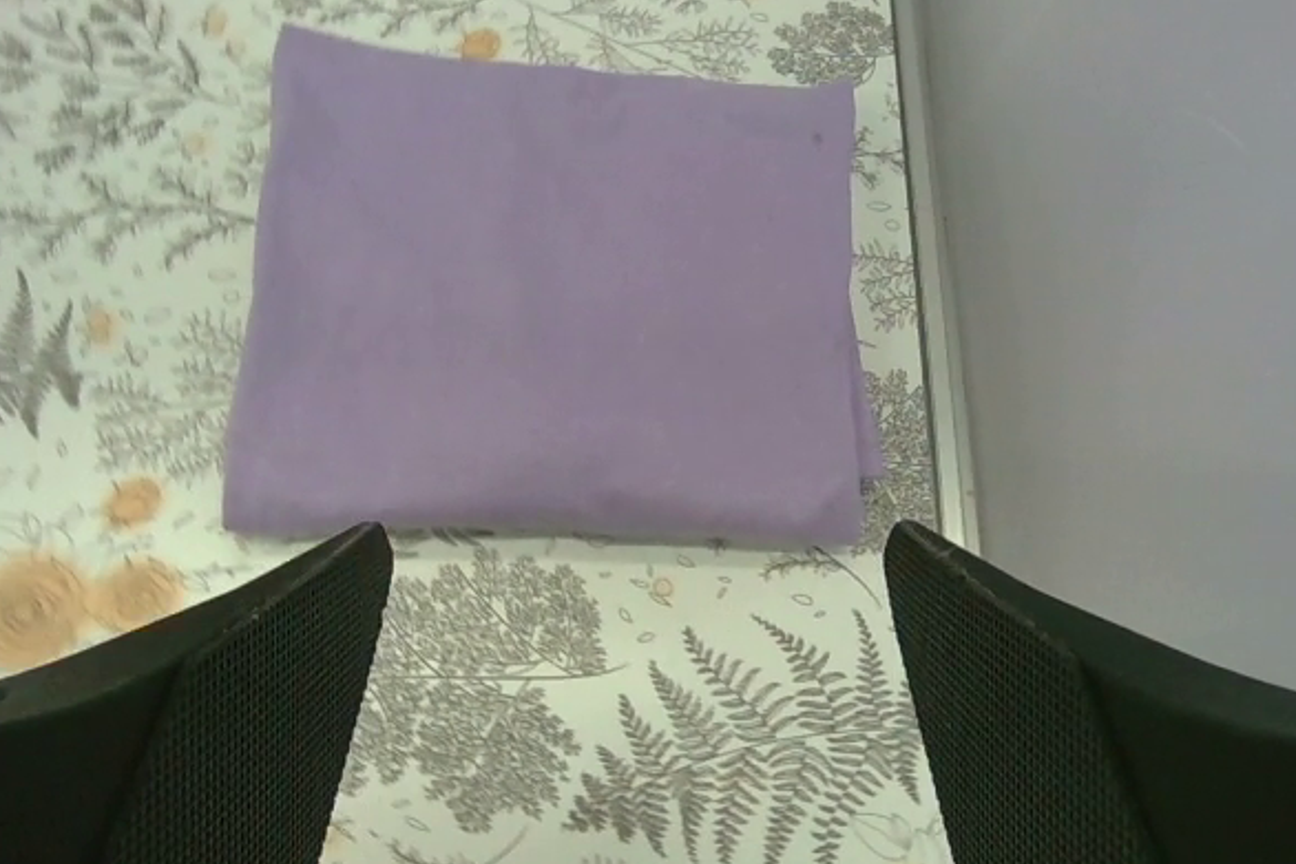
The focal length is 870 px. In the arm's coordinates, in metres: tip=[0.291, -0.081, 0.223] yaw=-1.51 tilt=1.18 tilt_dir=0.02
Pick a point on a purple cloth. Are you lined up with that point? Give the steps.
Purple cloth: pixel (551, 299)
Spot straight below the gripper: (590, 633)
Offset right in the picture ≈ -0.020 m
Offset up in the picture ≈ 0.145 m
Picture right, in the arm's axes = (cos(yaw), sin(yaw)) = (cos(-1.51), sin(-1.51)) = (0.061, -0.998)
Picture up, in the arm's axes = (-sin(yaw), cos(yaw)) = (0.998, 0.061)
Move = offset right × picture right + offset up × picture up = -0.020 × (0.061, -0.998) + 0.145 × (0.998, 0.061) = (0.143, 0.029) m
New position = tip + move = (0.291, -0.081) + (0.143, 0.029) = (0.434, -0.052) m
Length of the move = √(0.143² + 0.029²) = 0.146 m
Lined up (within 0.02 m)? 0.146 ≥ 0.02, so no
